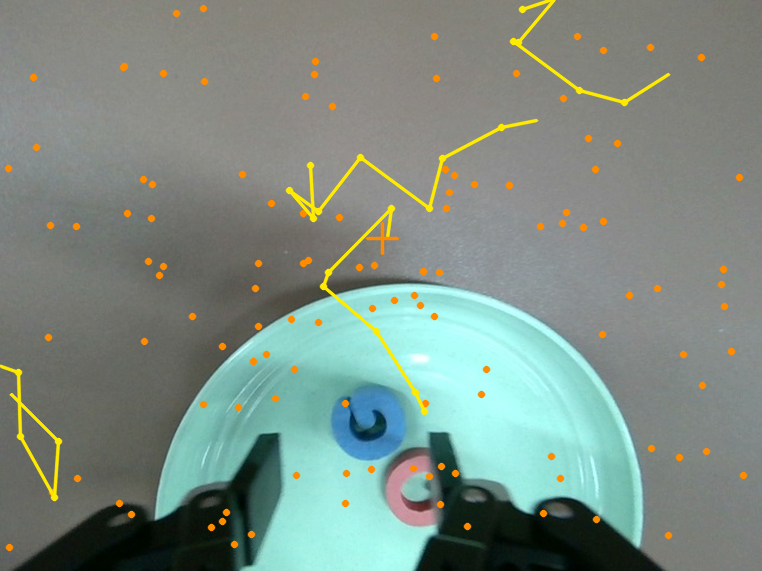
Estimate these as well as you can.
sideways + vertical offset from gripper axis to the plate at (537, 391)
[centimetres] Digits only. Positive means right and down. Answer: (7.8, -1.0)
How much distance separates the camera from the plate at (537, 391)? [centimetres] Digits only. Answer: 20.0
